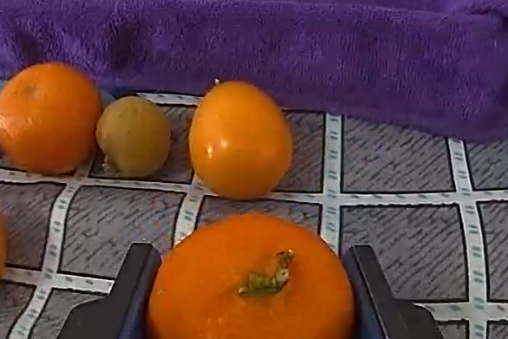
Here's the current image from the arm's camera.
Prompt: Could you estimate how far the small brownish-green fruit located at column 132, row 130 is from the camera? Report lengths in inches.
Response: 6 inches

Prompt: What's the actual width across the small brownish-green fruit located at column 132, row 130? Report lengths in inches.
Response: 1 inch

